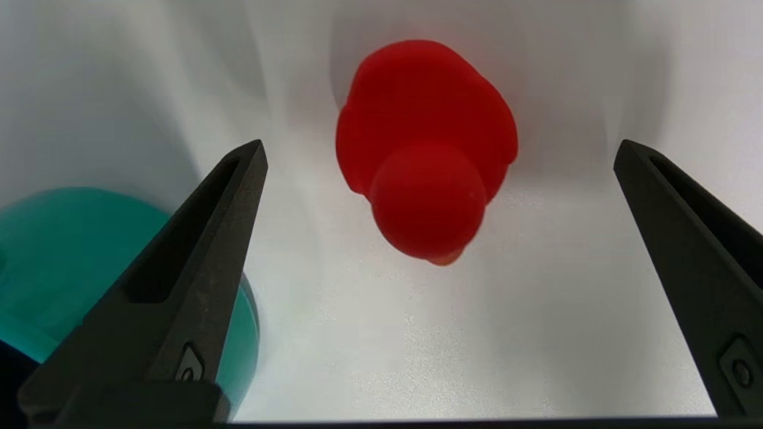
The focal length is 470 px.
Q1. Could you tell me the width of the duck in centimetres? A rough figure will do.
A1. 4 cm

